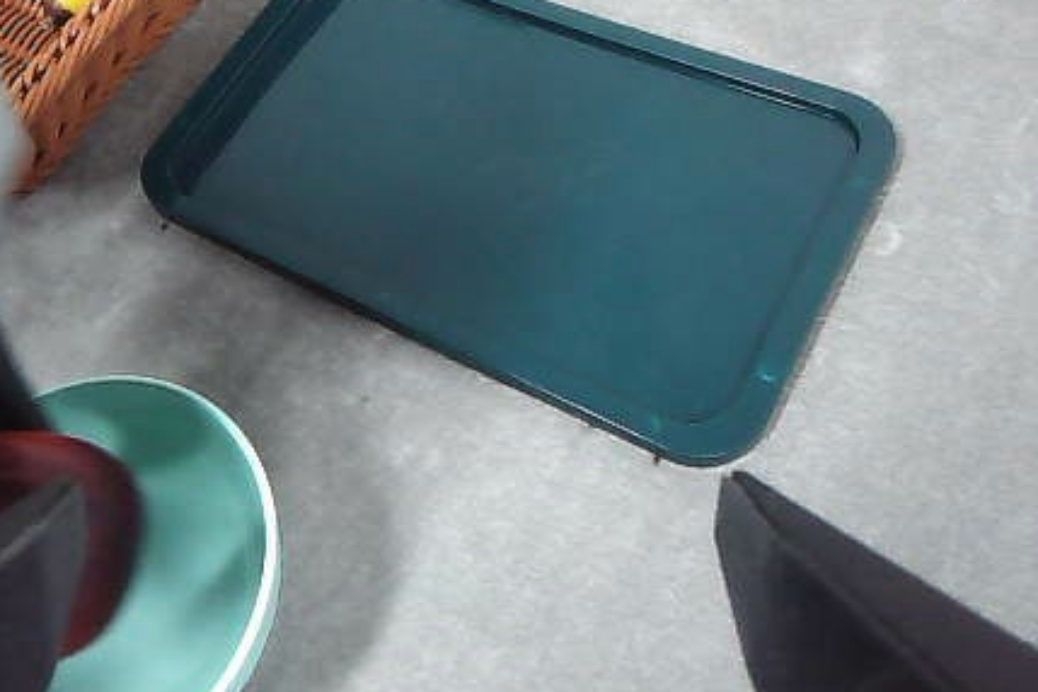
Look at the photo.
Question: how far away is the dark green tray located at (535, 194) from the camera in this shot
Answer: About 420 mm.

Question: Can you estimate how long the dark green tray located at (535, 194) is?
Answer: About 270 mm.

